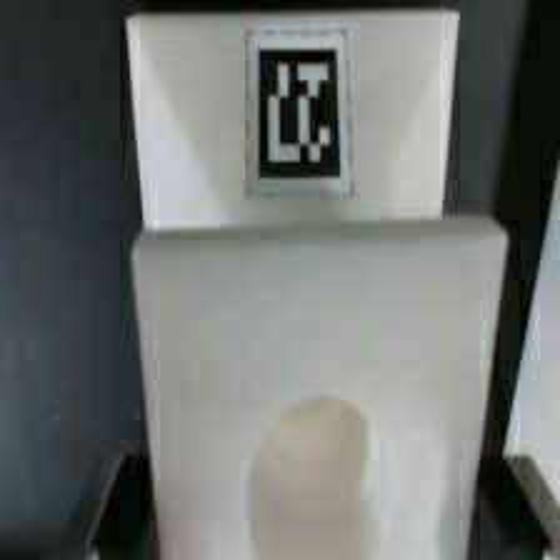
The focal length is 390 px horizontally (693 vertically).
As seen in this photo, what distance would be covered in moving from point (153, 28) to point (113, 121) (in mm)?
43

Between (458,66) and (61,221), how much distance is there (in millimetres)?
122

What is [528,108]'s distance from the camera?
0.393ft

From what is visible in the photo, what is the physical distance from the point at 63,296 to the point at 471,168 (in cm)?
13.0

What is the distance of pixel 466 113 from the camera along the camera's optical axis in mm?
119

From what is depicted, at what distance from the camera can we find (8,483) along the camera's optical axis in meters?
0.141

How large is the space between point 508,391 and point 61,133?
15.4 cm

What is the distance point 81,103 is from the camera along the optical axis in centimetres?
11.3

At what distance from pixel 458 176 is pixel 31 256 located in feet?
0.437

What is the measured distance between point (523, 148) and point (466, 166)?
0.018m

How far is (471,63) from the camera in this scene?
4.58 inches

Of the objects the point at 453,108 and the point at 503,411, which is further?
the point at 503,411

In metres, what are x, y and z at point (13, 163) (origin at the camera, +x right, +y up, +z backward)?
(-0.079, 0.018, -0.116)

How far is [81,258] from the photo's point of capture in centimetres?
12.4

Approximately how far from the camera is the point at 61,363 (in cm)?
13.1

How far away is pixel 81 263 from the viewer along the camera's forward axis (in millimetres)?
124

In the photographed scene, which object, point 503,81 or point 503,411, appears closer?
point 503,81

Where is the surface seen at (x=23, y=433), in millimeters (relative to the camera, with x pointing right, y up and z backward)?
(-90, -31, -136)

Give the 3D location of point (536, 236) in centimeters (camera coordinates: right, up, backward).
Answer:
(8.2, 0.7, -12.9)

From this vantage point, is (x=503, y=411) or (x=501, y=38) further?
(x=503, y=411)

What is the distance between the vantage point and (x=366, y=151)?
84 millimetres
